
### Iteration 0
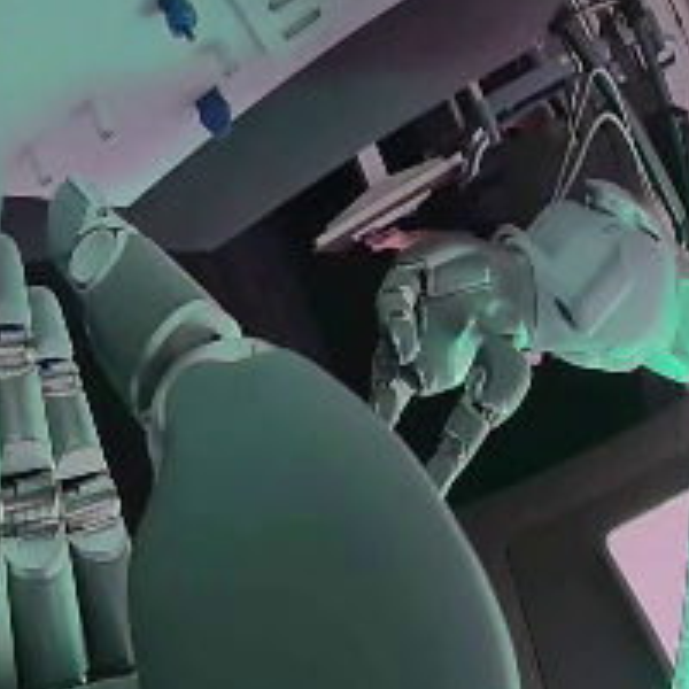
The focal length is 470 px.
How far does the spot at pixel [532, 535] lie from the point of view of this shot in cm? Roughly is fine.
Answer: Approximately 268 cm.
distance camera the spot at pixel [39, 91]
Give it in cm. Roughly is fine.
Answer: Approximately 17 cm.
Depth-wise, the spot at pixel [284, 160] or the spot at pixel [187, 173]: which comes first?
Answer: The spot at pixel [187, 173].
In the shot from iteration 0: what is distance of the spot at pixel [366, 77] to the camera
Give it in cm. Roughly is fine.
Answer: Approximately 43 cm.

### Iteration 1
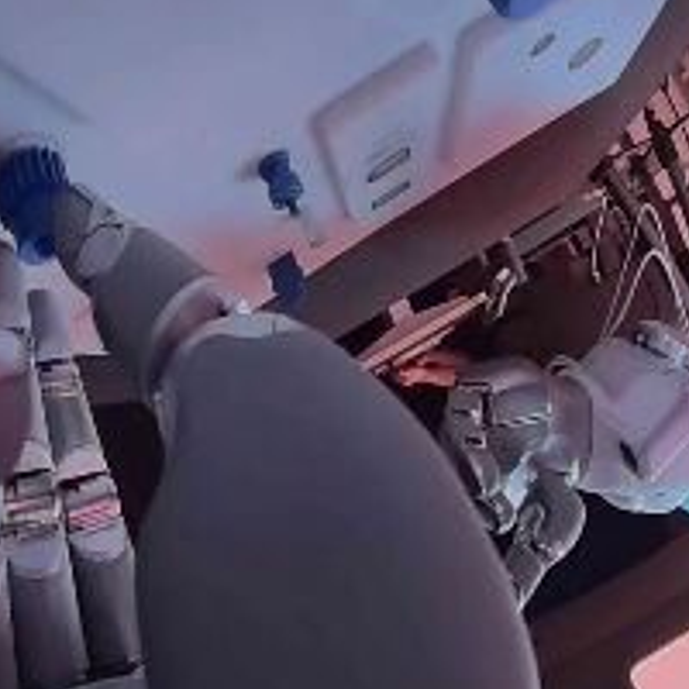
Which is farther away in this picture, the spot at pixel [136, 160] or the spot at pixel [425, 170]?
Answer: The spot at pixel [425, 170].
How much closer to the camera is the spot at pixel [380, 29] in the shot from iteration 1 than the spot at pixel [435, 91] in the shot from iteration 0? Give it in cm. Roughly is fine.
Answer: 48 cm.
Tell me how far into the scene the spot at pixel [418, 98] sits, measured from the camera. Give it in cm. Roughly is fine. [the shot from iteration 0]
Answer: Approximately 61 cm.
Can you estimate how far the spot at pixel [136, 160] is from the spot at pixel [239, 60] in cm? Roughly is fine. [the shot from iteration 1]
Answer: Approximately 4 cm.
